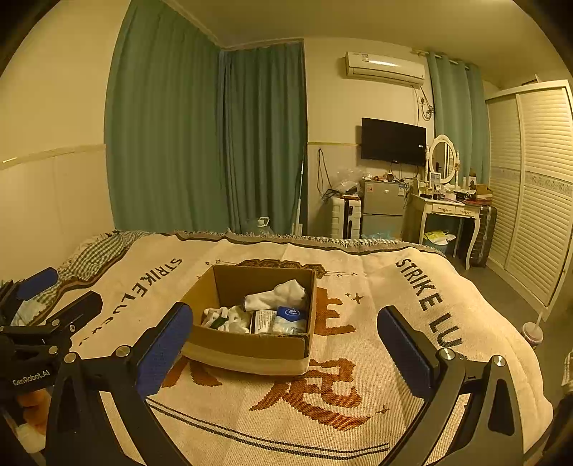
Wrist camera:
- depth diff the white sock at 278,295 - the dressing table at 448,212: -127 cm.
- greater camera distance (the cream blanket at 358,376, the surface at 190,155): The surface at 190,155.
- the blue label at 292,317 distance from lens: 35 cm.
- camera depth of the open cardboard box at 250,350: 28 cm.
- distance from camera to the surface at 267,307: 40 cm.
